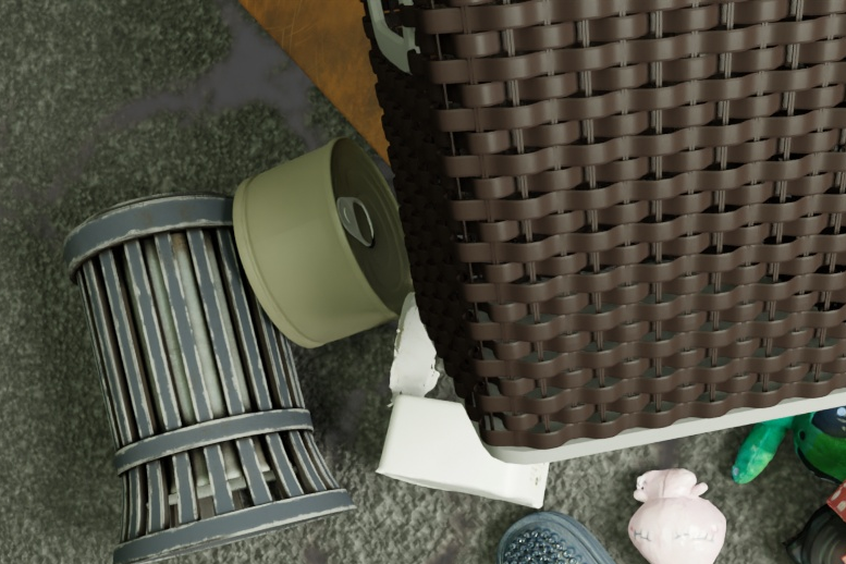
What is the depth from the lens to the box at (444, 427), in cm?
67.7
